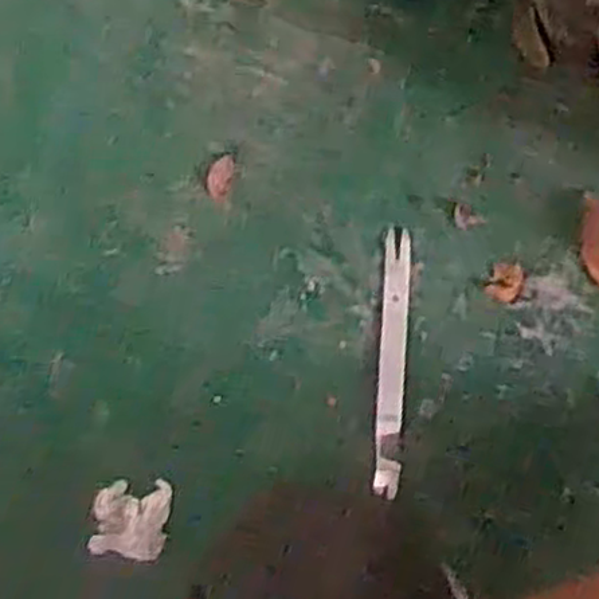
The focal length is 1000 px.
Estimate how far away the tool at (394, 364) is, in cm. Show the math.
Opposite edges: (399, 228), (385, 498)
Physical size parallel to the image plane ≈ 23.6 cm
Apparent size = √((399 - 385)² + (498 - 228)²) = 270 px
Distance from the camera = focal length × physical size / apparent size = 1000 × 23.6 / 270 = 87.4 cm
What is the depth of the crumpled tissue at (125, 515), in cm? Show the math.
Opposite edges: (91, 513), (170, 513)
Physical size parallel to the image plane ≈ 7.4 cm
Apparent size = 170 - 91 = 79 px
Distance from the camera = focal length × physical size / apparent size = 1000 × 7.4 / 79 = 93.7 cm
